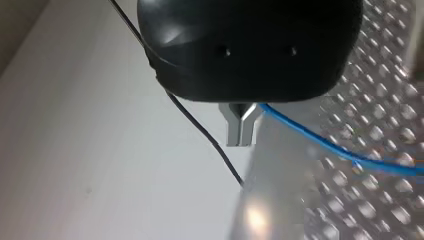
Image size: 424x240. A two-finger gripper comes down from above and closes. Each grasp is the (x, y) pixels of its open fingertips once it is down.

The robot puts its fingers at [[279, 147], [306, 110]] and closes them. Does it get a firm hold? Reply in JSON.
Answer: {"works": true}

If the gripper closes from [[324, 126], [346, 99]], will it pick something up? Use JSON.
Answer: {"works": false, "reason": "misses"}

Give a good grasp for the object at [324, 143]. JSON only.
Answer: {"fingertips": [[297, 150], [319, 122]]}

